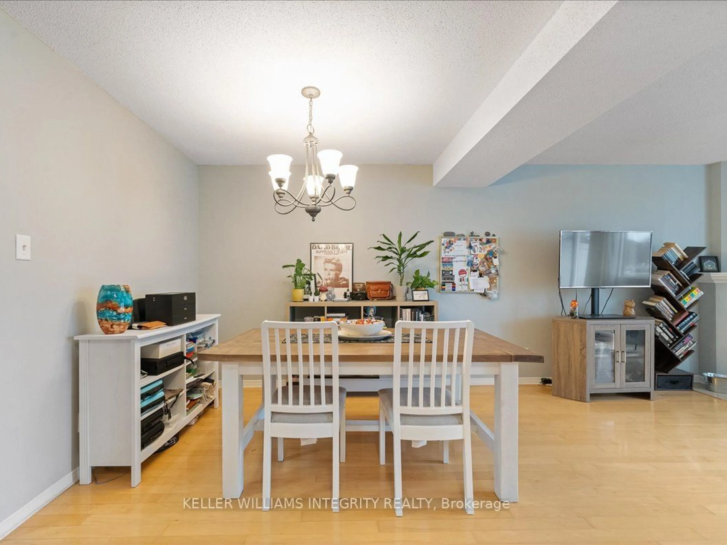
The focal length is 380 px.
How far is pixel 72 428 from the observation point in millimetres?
2108

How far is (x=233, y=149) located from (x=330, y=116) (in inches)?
48.1

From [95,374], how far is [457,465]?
2.24 metres

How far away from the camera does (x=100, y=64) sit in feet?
7.13

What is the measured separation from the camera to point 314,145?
8.37ft

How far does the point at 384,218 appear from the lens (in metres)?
4.29

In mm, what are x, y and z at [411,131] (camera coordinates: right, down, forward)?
(401, -1216, 3301)

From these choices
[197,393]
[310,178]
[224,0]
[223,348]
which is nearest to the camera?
[224,0]

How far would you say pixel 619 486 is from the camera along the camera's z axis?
222cm

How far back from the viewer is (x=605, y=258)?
13.1 ft

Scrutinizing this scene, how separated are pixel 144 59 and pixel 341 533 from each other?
8.89ft

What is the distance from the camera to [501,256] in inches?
171

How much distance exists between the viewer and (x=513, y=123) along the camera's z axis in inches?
101

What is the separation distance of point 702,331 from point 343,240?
4.07m

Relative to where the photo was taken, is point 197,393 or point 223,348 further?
point 197,393

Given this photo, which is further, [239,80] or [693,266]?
[693,266]

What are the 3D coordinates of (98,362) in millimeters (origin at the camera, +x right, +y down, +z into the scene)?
(-1522, 520, 2116)

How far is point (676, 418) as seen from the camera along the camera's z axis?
3.33m

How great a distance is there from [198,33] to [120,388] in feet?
6.48

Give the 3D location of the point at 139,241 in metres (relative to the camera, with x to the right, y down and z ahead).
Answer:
(-1.76, -0.25, 2.92)

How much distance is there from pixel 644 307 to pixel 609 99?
3002 mm

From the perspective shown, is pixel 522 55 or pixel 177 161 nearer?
pixel 522 55

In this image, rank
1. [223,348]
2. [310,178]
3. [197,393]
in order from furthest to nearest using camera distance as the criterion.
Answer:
[197,393]
[310,178]
[223,348]
